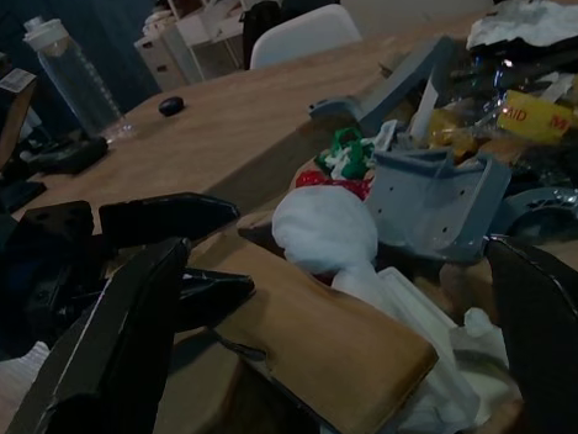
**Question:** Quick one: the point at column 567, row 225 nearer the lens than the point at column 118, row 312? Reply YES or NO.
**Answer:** NO.

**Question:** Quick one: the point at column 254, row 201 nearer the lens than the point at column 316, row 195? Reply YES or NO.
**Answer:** NO.

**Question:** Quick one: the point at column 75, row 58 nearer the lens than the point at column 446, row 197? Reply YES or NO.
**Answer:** NO.

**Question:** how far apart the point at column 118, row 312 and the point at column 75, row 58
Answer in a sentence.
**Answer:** Between the point at column 118, row 312 and the point at column 75, row 58, the distance is 85.9 cm.

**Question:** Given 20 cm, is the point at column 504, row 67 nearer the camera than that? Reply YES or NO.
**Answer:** NO.

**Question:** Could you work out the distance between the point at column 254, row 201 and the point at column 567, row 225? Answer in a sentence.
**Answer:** The distance separating the point at column 254, row 201 and the point at column 567, row 225 is roughly 20.9 cm.

